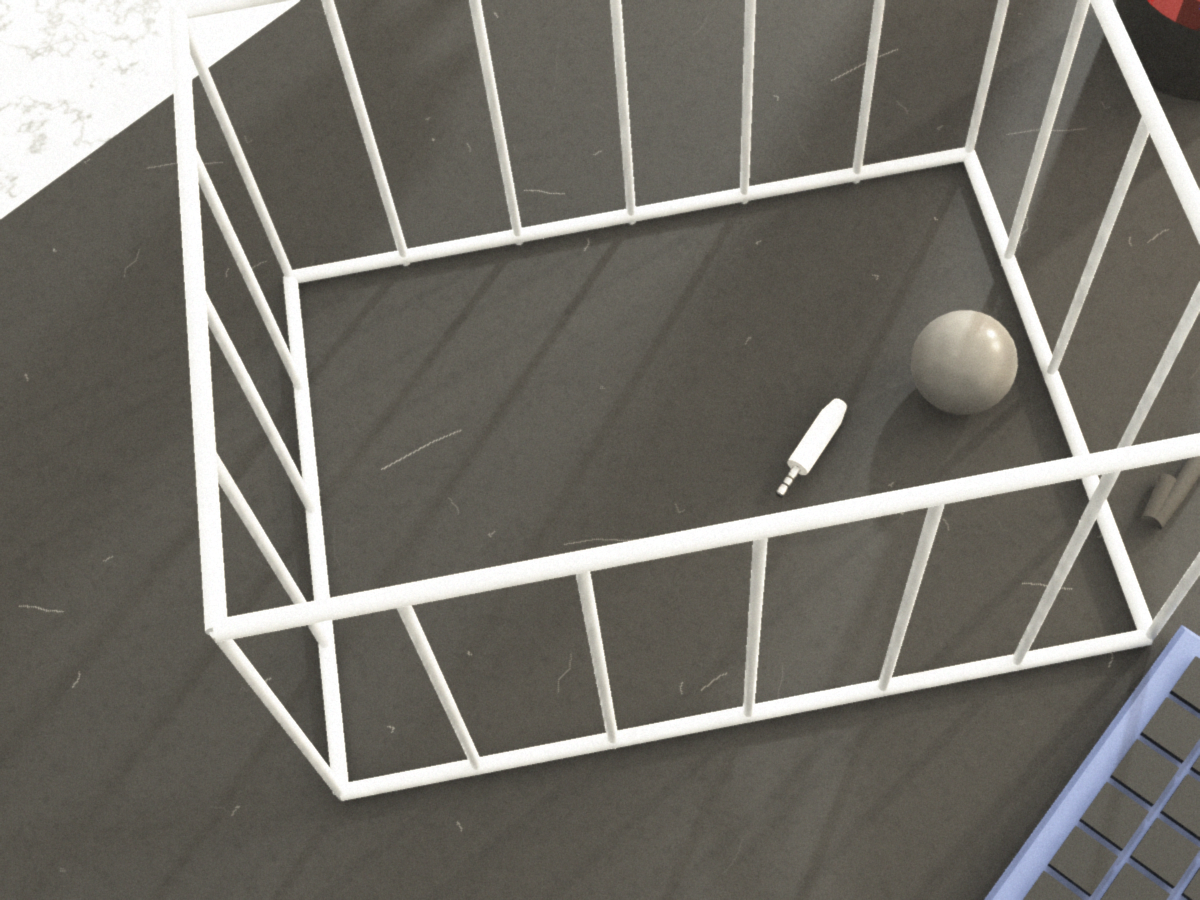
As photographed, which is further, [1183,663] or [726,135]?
[726,135]

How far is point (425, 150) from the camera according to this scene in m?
0.679

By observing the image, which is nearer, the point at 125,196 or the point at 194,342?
the point at 194,342

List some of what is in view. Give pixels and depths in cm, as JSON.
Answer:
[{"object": "ball", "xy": [964, 362], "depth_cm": 56.9}]

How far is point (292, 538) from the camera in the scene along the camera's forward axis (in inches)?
23.35

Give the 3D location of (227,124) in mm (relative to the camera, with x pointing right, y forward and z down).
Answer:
(-135, 558, -118)

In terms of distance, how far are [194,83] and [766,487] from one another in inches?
13.01

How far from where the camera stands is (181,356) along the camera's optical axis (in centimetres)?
63.6

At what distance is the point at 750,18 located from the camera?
0.558 m

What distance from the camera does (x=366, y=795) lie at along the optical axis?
1.769 ft

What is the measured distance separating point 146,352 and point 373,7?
0.204 metres

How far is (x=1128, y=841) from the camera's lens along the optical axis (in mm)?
503

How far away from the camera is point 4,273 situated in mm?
662

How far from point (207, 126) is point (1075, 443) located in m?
0.401

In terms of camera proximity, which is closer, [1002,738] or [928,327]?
[1002,738]

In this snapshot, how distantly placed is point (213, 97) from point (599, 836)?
0.960 feet

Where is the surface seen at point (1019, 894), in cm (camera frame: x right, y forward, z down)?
(13.6, 50.0, 14.5)

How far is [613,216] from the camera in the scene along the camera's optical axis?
0.647m
